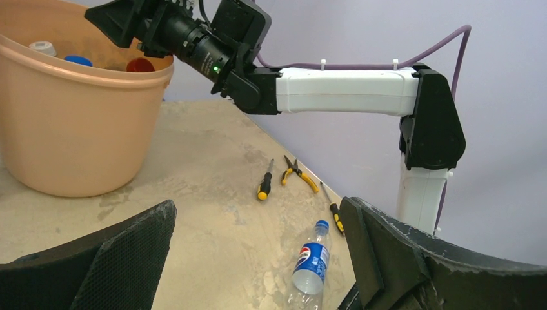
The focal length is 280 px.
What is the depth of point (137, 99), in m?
0.393
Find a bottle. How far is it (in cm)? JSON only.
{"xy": [304, 292], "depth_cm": 46.5}
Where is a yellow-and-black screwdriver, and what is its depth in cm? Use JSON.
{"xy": [262, 192], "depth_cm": 64.3}
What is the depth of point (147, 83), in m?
0.384
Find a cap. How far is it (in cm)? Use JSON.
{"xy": [73, 58], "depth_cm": 34.5}
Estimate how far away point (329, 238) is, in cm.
60.2
